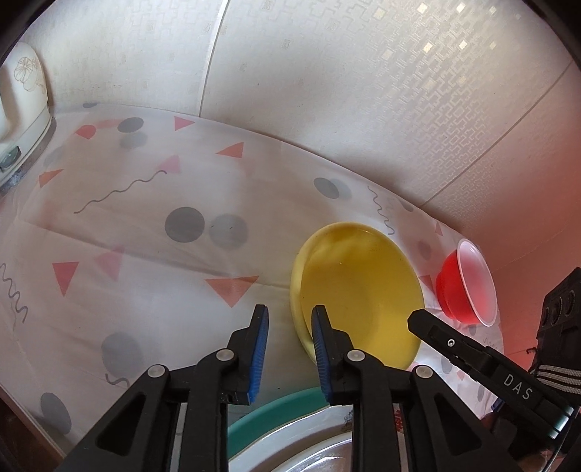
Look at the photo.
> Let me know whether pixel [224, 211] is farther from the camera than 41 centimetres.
No.
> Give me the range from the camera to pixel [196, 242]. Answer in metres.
It's 0.155 metres away.
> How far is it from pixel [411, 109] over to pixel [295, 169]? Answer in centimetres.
It comes to 16.6 centimetres.
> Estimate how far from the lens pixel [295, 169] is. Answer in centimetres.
I'd estimate 23.4 centimetres.
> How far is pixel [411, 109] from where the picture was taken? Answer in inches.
I'd estimate 8.5 inches.
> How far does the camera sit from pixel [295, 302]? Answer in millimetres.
Somewhere near 122 millimetres.
